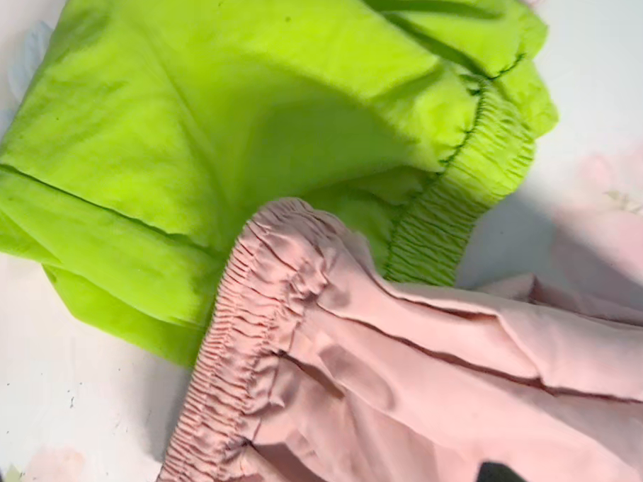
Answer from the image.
range the green shorts at (239, 79) to the surface at (599, 4) ... 26.8 cm
the green shorts at (239, 79) distance from viewpoint ... 25.2 cm
the pink waistband at (239, 336) depth from viewpoint ... 22.7 cm
distance from camera to the surface at (437, 427) ... 23.3 cm
true distance the surface at (309, 7) to the pink waistband at (239, 336) ... 16.3 cm
depth gap the surface at (513, 466) vs the surface at (100, 255) ... 3.7 cm
the surface at (306, 382) distance to camera ... 23.6 cm
